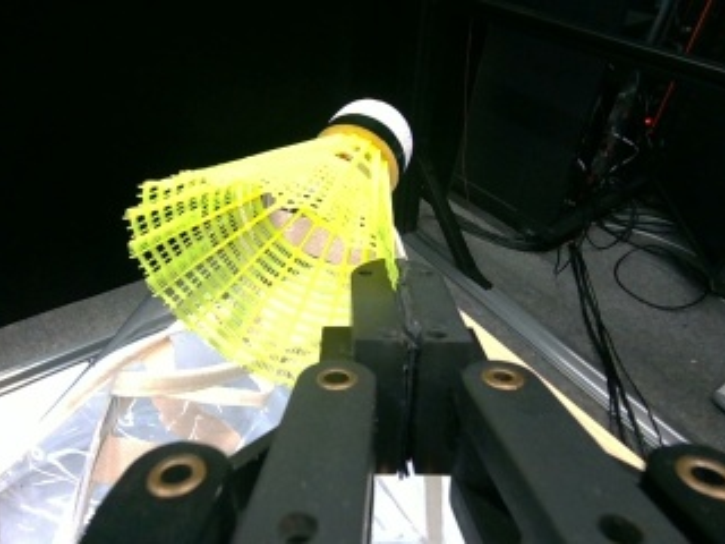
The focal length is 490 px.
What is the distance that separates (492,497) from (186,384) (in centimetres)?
25.7

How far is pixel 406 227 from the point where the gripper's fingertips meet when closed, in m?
1.516

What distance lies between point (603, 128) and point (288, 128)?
1000 mm

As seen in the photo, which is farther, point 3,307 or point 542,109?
point 542,109

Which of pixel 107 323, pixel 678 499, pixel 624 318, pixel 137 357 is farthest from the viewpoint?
pixel 624 318

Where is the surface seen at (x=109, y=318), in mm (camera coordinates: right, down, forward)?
(-674, 124, 1288)

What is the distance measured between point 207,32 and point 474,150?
93.6cm

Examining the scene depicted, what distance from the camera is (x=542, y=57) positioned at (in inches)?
53.52

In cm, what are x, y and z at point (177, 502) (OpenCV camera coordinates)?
(-2.0, 2.5, 5.2)

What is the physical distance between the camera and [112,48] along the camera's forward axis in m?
0.976

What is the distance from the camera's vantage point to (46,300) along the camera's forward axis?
1.243 m

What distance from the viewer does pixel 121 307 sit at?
1.322 meters

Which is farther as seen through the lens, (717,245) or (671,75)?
(717,245)

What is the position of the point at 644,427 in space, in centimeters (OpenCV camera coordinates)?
(64.2, 35.4, 113.1)

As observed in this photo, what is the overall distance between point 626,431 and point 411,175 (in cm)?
87.4

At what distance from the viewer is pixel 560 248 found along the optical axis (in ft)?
5.350

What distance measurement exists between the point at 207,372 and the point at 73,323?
1.172m

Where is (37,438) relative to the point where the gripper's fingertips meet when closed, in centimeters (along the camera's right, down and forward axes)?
(-22.6, 10.4, 21.2)

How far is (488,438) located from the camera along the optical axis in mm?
64

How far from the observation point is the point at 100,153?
1.081 m

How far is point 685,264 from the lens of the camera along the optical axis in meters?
1.585

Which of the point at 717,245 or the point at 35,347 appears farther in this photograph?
the point at 717,245

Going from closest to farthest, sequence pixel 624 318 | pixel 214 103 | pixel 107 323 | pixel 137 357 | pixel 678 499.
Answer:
pixel 678 499 < pixel 137 357 < pixel 214 103 < pixel 107 323 < pixel 624 318

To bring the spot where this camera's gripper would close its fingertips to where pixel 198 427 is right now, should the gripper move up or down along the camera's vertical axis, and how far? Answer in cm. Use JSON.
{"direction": "down", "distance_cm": 8.4}

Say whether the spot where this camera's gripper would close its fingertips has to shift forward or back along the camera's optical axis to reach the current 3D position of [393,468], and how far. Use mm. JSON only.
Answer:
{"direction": "back", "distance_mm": 29}

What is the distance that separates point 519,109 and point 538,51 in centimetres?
17.1

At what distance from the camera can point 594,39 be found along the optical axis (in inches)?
36.03
